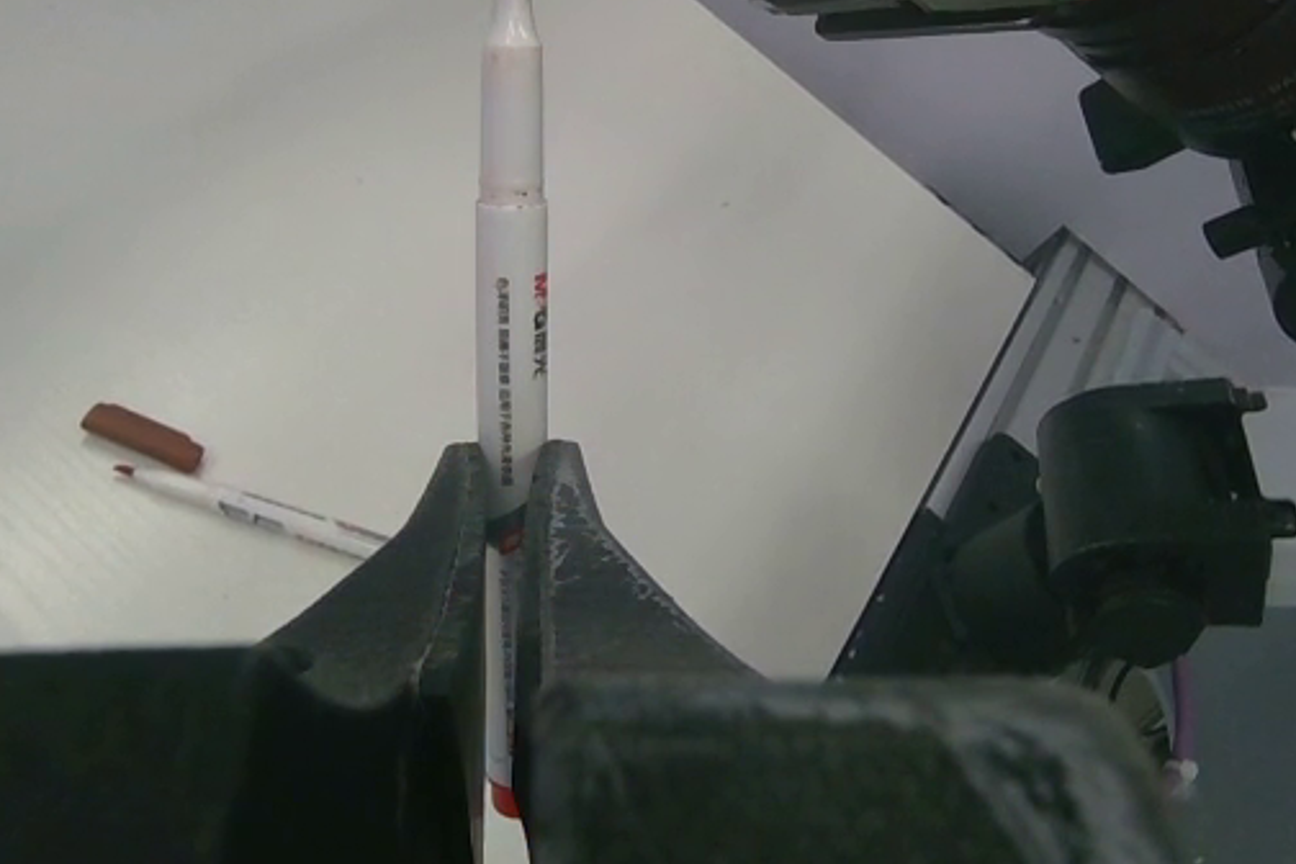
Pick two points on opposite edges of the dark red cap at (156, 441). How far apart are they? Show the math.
Actual span ≈ 4.3 cm
Endpoints: (87, 413), (201, 460)
Span in the image = √((201 − 87)² + (460 − 413)²) = 123 px
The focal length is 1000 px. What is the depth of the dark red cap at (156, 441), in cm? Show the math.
Depth = focal length × actual span / span in the image = 1000 × 4.3 / 123 = 35.0 cm
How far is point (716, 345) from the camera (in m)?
0.491
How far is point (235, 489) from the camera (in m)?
0.358
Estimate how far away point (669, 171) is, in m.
0.550
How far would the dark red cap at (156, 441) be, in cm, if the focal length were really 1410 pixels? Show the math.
Depth = focal length × actual span / span in the image = 1410 × 4.3 / 123 = 49.3 cm
